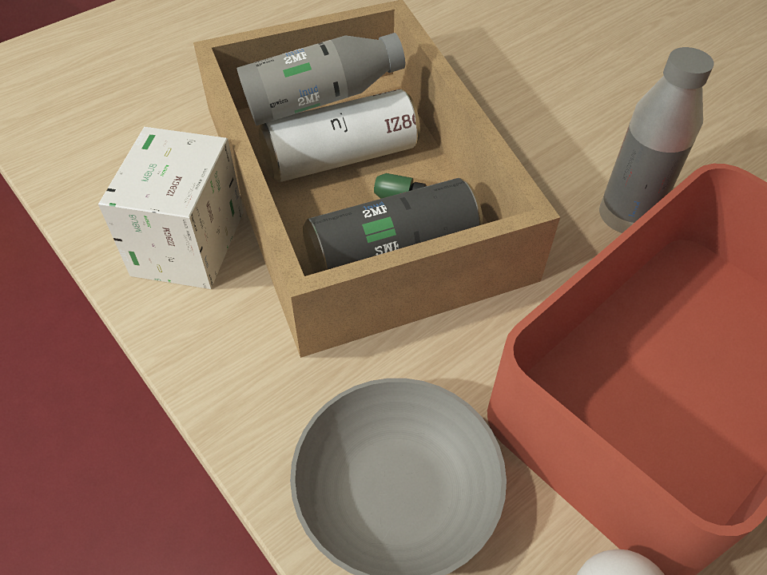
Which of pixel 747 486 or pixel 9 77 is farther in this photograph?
pixel 9 77

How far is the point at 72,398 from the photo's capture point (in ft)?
4.69

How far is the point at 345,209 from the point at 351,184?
0.300 ft

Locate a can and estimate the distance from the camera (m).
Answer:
(391, 224), 0.535 m

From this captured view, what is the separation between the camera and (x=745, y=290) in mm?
563

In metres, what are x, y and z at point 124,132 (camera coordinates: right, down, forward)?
(-0.244, -0.146, 0.673)

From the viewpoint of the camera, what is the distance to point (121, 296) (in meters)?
0.56

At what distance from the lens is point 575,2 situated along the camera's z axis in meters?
0.81

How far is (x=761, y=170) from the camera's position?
65.0cm

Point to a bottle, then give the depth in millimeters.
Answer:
(657,139), 521 millimeters

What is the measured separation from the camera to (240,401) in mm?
503

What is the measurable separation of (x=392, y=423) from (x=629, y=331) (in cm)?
19.6

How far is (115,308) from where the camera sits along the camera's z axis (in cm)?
55.0

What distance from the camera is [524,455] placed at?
471 millimetres

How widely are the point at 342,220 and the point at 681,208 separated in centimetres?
26.0

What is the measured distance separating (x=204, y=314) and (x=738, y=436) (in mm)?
393

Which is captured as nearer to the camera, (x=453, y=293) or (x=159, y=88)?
(x=453, y=293)

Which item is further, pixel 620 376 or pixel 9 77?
pixel 9 77

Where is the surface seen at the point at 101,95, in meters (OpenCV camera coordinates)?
(-0.278, -0.190, 0.705)
